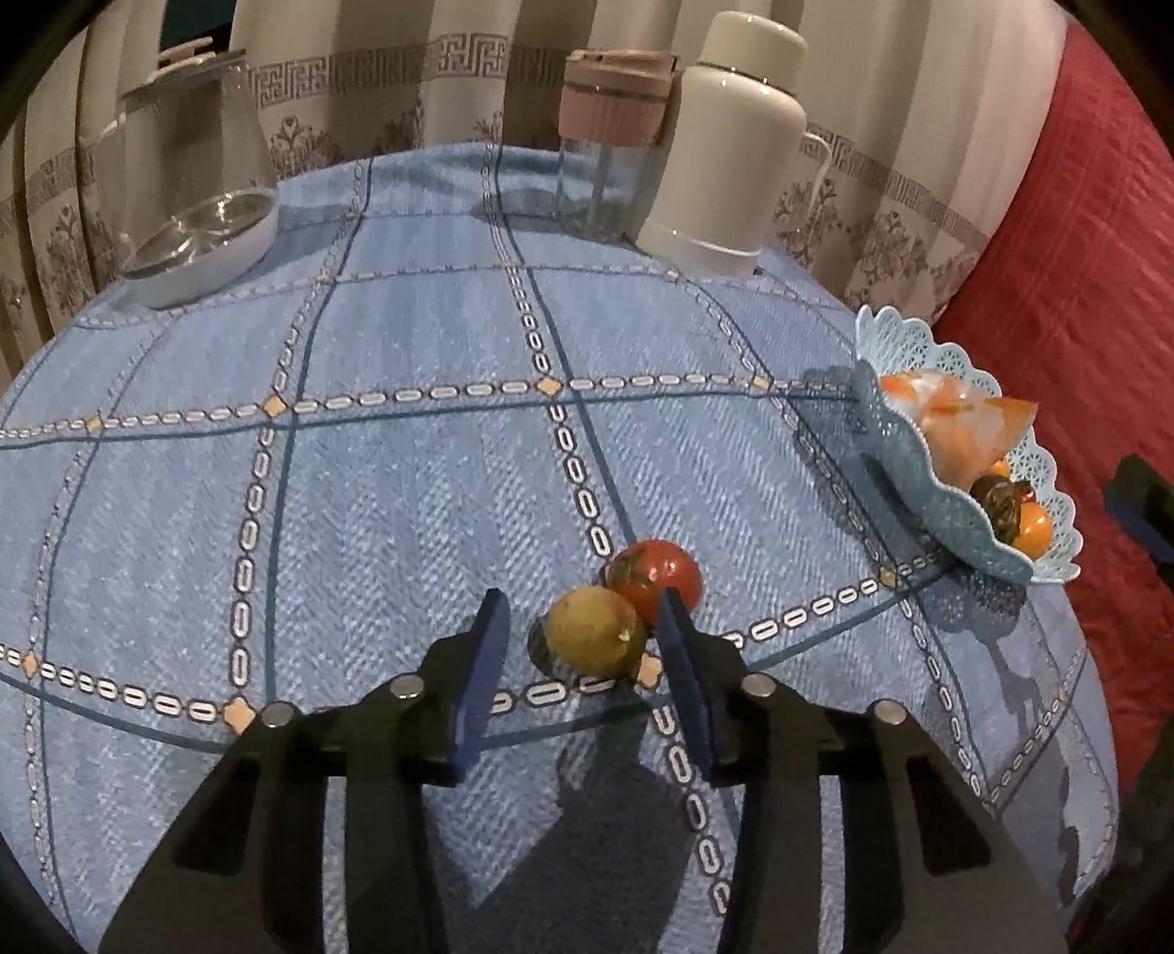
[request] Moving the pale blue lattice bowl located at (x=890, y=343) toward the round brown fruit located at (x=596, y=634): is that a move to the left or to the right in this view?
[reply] left
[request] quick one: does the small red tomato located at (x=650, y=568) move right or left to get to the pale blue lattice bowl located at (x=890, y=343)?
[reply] right
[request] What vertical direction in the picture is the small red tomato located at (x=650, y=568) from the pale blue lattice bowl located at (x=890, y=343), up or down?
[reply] down
